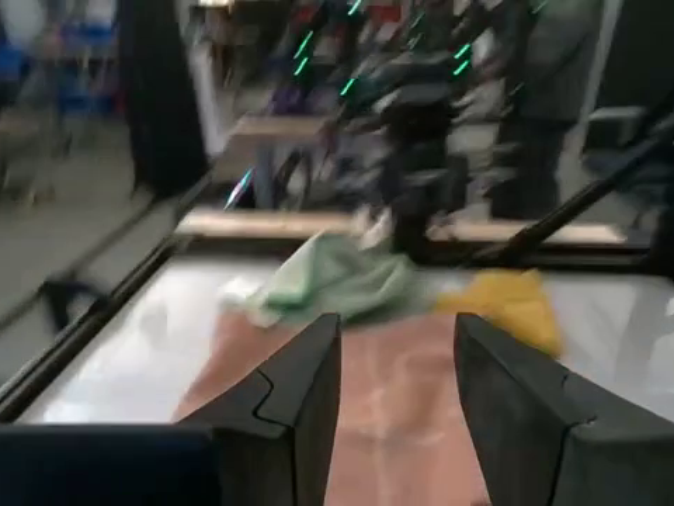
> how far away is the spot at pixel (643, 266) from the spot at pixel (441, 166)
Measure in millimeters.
~387 millimeters
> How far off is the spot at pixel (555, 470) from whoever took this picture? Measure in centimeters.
~6.1 centimeters
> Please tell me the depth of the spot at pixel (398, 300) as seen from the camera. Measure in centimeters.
~54.2 centimeters
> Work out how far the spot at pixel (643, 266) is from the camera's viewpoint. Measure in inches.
~24.2 inches
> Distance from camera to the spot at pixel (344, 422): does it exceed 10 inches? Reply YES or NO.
YES
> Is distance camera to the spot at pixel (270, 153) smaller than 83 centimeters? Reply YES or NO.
NO
